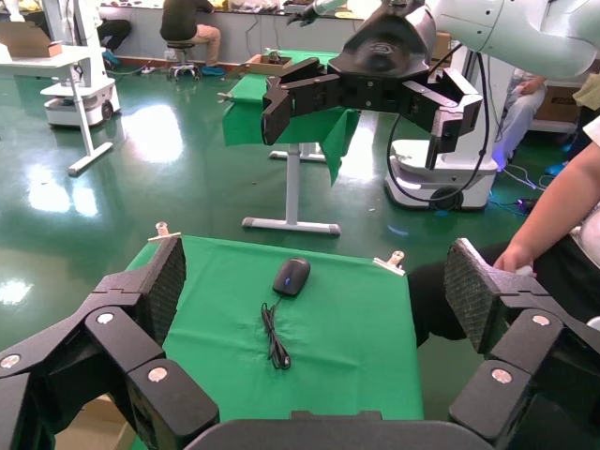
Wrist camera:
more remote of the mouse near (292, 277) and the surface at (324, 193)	The surface at (324, 193).
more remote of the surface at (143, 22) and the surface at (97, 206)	The surface at (143, 22).
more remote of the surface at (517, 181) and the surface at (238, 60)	The surface at (238, 60).
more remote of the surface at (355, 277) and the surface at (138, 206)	The surface at (138, 206).
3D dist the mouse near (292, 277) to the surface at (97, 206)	5.5 feet.
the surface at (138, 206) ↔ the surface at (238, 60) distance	9.2 feet.
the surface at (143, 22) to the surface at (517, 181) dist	12.8 feet.
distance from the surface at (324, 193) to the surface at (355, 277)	4.8 feet.
